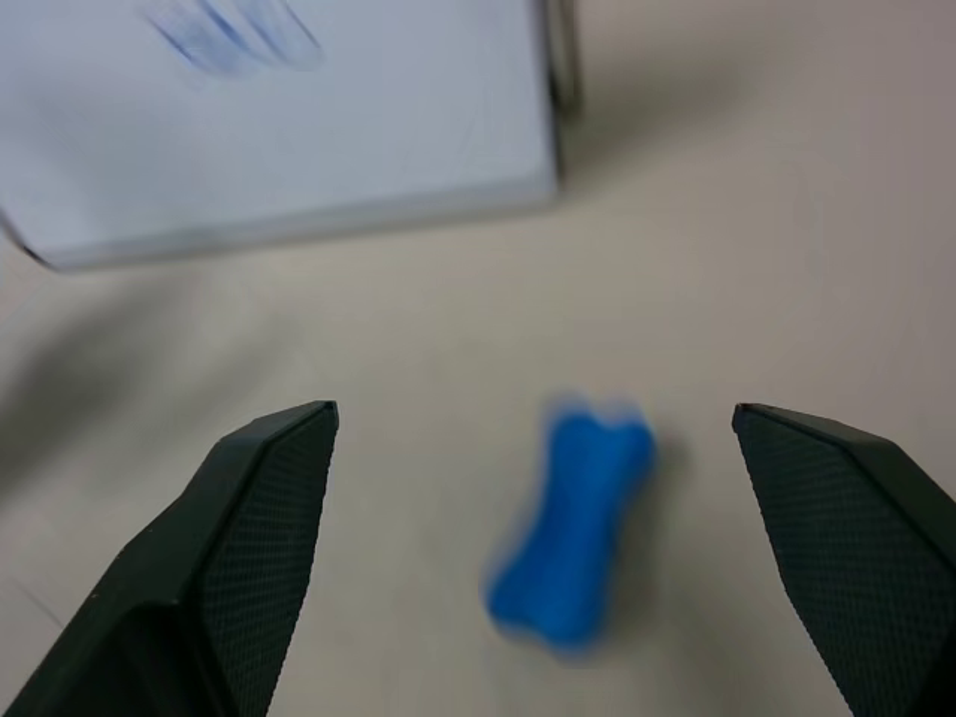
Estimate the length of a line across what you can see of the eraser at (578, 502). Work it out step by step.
True span ≈ 6.9 cm
Edges: (535, 635), (609, 412)
Apparent span = √((609 − 535)² + (635 − 412)²) = 235 px
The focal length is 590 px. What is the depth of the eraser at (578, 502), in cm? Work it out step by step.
Depth = focal length × true span / apparent span = 590 × 6.9 / 235 = 17.3 cm
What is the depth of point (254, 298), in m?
0.291
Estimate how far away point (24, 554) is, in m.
0.226
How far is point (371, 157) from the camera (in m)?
0.271
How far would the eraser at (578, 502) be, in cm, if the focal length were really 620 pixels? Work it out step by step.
Depth = focal length × true span / apparent span = 620 × 6.9 / 235 = 18.2 cm
